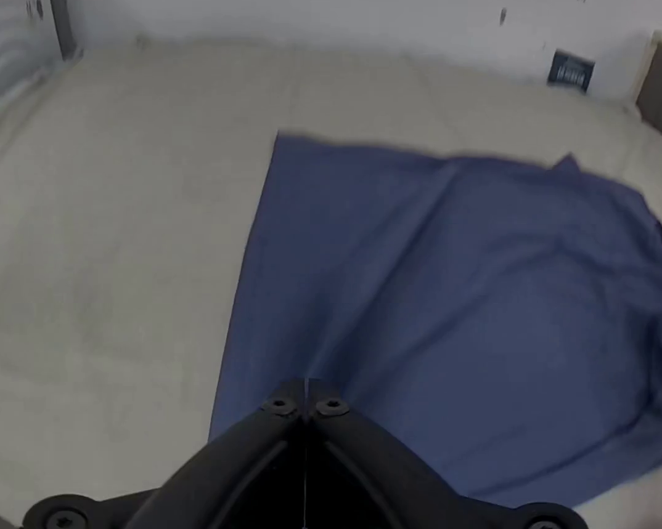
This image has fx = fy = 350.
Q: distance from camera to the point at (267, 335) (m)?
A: 0.283 meters from the camera.
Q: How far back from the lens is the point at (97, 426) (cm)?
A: The camera is 21.4 centimeters from the point at (97, 426).
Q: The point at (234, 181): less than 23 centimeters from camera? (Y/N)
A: N.
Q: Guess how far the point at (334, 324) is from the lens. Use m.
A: Its depth is about 0.297 meters.
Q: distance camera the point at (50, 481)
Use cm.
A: Around 17.5 centimeters.
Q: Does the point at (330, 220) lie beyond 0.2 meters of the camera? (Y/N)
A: Y.
